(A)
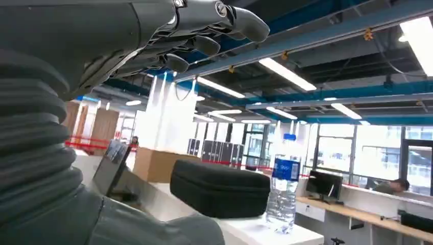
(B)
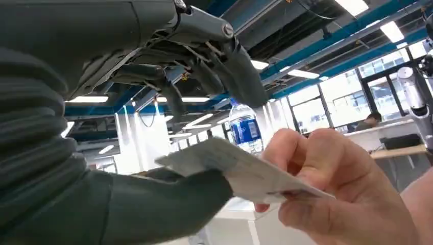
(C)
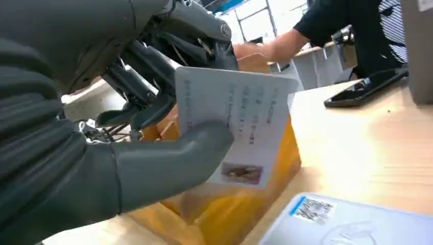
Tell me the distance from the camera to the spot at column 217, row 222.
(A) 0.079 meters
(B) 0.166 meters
(B) 0.166 meters
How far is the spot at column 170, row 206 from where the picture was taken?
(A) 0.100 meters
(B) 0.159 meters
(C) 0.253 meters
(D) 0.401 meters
(B) 0.159 meters
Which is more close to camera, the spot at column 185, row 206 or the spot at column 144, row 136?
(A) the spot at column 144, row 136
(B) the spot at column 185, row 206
(B) the spot at column 185, row 206
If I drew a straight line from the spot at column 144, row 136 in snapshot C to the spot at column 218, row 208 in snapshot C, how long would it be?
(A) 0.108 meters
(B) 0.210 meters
(B) 0.210 meters
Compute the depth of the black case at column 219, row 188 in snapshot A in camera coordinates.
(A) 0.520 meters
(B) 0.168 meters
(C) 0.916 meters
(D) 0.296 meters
(A) 0.520 meters
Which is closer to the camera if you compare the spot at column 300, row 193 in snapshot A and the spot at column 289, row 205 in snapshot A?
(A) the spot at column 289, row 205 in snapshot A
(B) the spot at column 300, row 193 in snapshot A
(A) the spot at column 289, row 205 in snapshot A
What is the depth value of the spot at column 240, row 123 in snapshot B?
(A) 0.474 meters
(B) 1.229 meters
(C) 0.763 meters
(A) 0.474 meters
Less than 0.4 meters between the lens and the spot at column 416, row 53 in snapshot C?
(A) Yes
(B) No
(A) Yes
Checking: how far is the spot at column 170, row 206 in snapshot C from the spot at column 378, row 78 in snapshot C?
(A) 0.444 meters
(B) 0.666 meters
(A) 0.444 meters
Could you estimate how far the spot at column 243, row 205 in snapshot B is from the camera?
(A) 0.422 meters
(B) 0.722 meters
(A) 0.422 meters
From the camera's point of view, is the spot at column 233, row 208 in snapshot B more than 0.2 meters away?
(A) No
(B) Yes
(B) Yes
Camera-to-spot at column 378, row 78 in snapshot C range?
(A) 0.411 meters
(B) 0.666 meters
(A) 0.411 meters
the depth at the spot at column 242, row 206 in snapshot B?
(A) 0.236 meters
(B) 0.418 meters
(B) 0.418 meters
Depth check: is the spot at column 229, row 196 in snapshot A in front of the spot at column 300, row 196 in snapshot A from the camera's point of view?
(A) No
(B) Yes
(B) Yes
